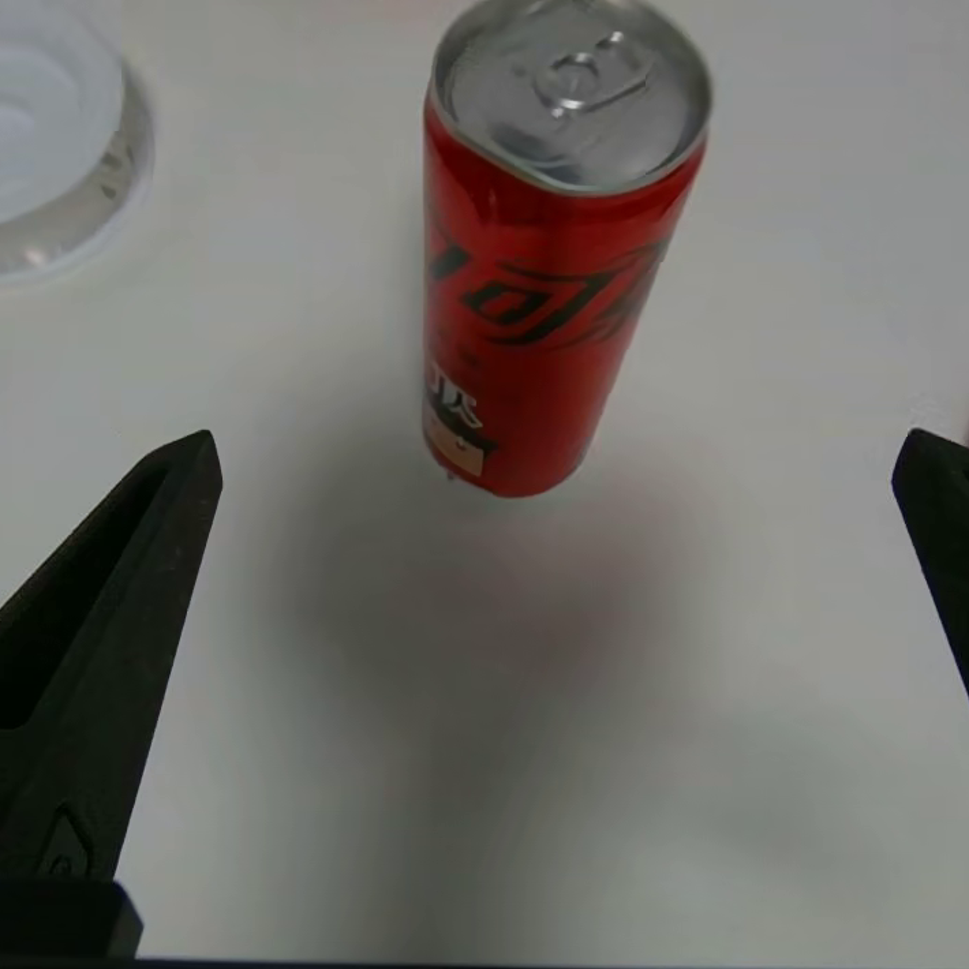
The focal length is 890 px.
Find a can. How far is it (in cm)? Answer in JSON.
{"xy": [571, 90], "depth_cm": 16.4}
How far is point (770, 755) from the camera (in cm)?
26.8
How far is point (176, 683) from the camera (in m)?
0.268
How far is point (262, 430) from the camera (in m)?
0.300
